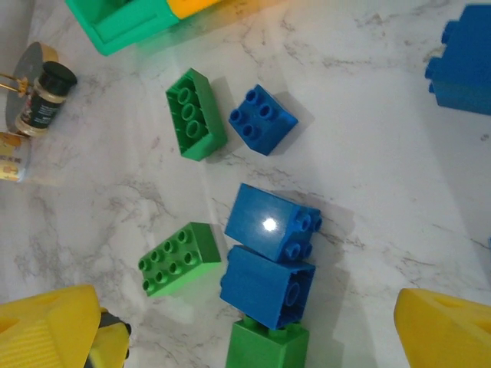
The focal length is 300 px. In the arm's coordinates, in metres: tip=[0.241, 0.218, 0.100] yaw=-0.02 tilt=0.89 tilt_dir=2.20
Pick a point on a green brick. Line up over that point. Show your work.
Green brick: at (188, 254)
Spot straight below the gripper: (345, 284)
Error right in the picture ≈ -0.099 m
Error up in the picture ≈ 0.016 m
Picture right, in the arm's axes = (cos(yaw), sin(yaw)) = (cos(-0.02), sin(-0.02)) = (1.000, -0.020)
Picture up, in the arm's axes = (-sin(yaw), cos(yaw)) = (0.020, 1.000)
Move = error right × picture right + error up × picture up = -0.099 × (1.000, -0.020) + 0.016 × (0.020, 1.000) = (-0.099, 0.018) m
Goal = tip + move = (0.241, 0.218) + (-0.099, 0.018) = (0.142, 0.236) m
Length of the move = √((-0.099)² + 0.018²) = 0.101 m
Lined up before moving (within 0.02 m)? 0.101 ≥ 0.02, so no
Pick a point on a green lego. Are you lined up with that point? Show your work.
Green lego: at (196, 119)
Spot straight below the gripper: (345, 284)
Error right in the picture ≈ -0.094 m
Error up in the picture ≈ 0.114 m
Picture right, in the arm's axes = (cos(yaw), sin(yaw)) = (cos(-0.02), sin(-0.02)) = (1.000, -0.020)
Picture up, in the arm's axes = (-sin(yaw), cos(yaw)) = (0.020, 1.000)
Move = error right × picture right + error up × picture up = -0.094 × (1.000, -0.020) + 0.114 × (0.020, 1.000) = (-0.092, 0.116) m
Goal = tip + move = (0.241, 0.218) + (-0.092, 0.116) = (0.149, 0.334) m
Length of the move = √((-0.092)² + 0.116²) = 0.148 m
Lined up (within 0.02 m)? 0.148 ≥ 0.02, so no
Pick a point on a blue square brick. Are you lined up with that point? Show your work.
Blue square brick: at (275, 226)
Spot straight below the gripper: (345, 284)
Error right in the picture ≈ -0.024 m
Error up in the picture ≈ 0.030 m
Picture right, in the arm's axes = (cos(yaw), sin(yaw)) = (cos(-0.02), sin(-0.02)) = (1.000, -0.020)
Picture up, in the arm's axes = (-sin(yaw), cos(yaw)) = (0.020, 1.000)
Move = error right × picture right + error up × picture up = -0.024 × (1.000, -0.020) + 0.030 × (0.020, 1.000) = (-0.023, 0.030) m
Goal = tip + move = (0.241, 0.218) + (-0.023, 0.030) = (0.218, 0.248) m
Length of the move = √((-0.023)² + 0.030²) = 0.038 m
Lined up (within 0.02 m)? 0.038 ≥ 0.02, so no
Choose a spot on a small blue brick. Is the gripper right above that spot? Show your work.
Small blue brick: at (259, 120)
Spot straight below the gripper: (345, 284)
Error right in the picture ≈ -0.039 m
Error up in the picture ≈ 0.097 m
Picture right, in the arm's axes = (cos(yaw), sin(yaw)) = (cos(-0.02), sin(-0.02)) = (1.000, -0.020)
Picture up, in the arm's axes = (-sin(yaw), cos(yaw)) = (0.020, 1.000)
Move = error right × picture right + error up × picture up = -0.039 × (1.000, -0.020) + 0.097 × (0.020, 1.000) = (-0.037, 0.098) m
Goal = tip + move = (0.241, 0.218) + (-0.037, 0.098) = (0.204, 0.316) m
Length of the move = √((-0.037)² + 0.098²) = 0.105 m
Lined up (within 0.02 m)? 0.105 ≥ 0.02, so no
